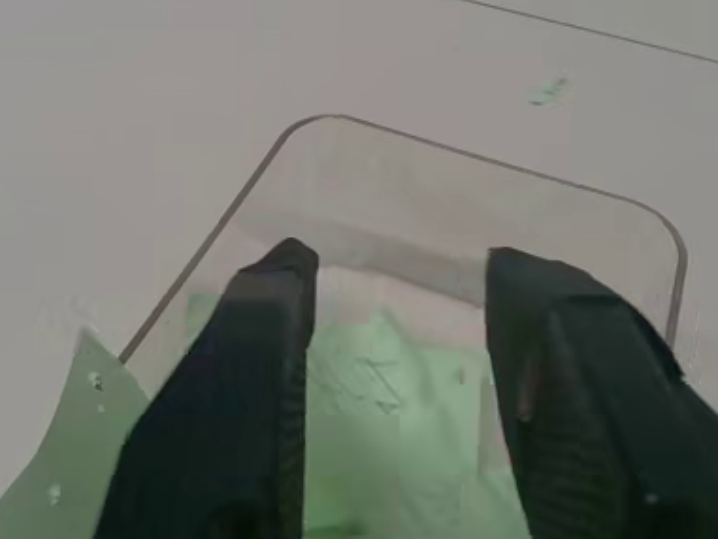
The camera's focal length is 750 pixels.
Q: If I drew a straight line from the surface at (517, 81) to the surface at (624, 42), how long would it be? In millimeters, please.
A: 61 mm
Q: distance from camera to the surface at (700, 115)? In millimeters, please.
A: 290 mm
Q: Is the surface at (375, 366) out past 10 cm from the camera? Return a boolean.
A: True
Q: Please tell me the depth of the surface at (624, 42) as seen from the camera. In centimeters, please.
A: 32.1 cm
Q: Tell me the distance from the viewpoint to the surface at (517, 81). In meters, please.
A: 0.299 m
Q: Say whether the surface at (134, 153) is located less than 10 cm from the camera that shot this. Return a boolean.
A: False
